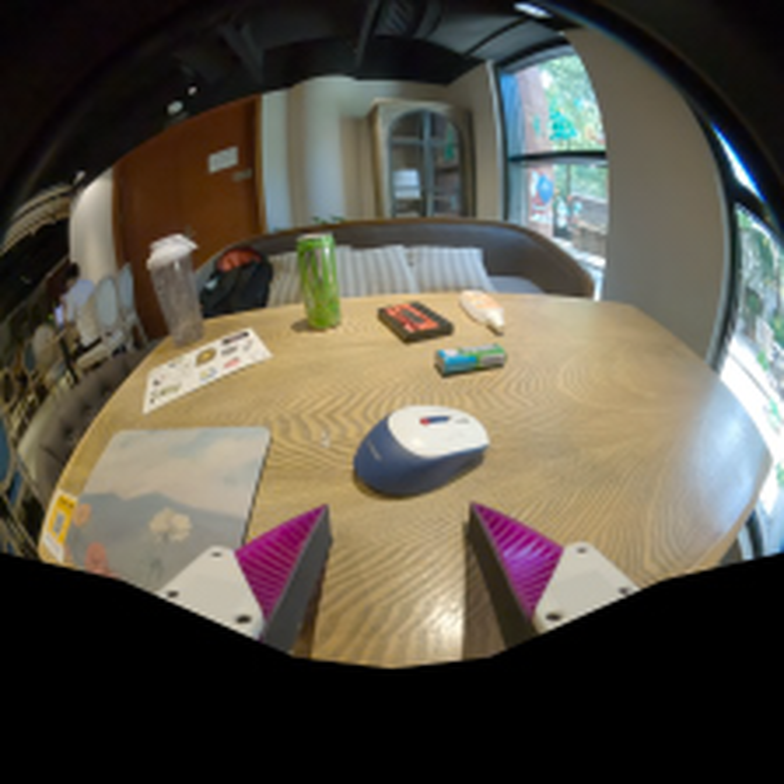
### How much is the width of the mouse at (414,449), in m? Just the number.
0.065

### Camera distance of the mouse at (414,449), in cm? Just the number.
21.8

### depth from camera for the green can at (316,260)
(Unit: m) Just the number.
0.413

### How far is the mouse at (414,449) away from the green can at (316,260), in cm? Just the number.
33.1

